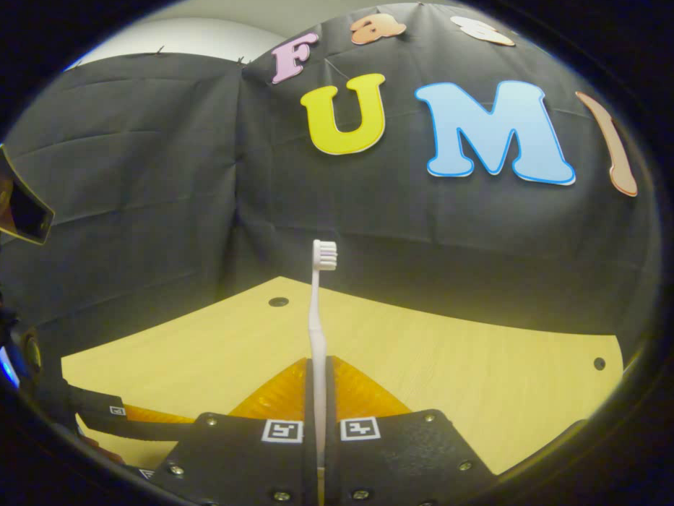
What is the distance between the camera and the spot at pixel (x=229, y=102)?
Around 29.1 in.
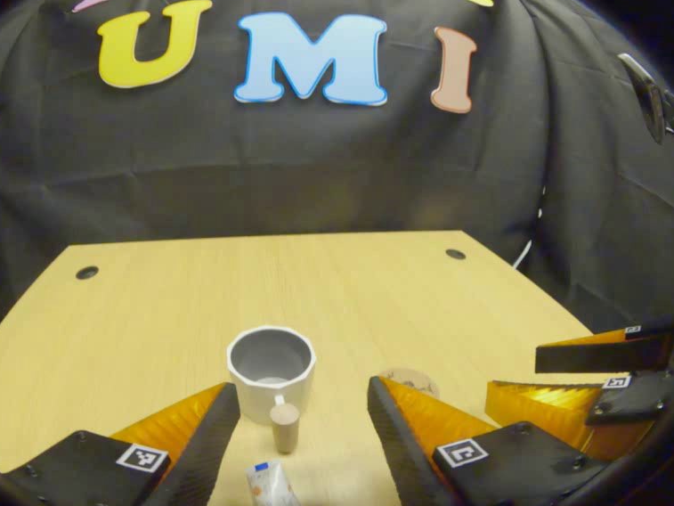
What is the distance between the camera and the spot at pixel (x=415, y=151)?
Around 28.9 in.
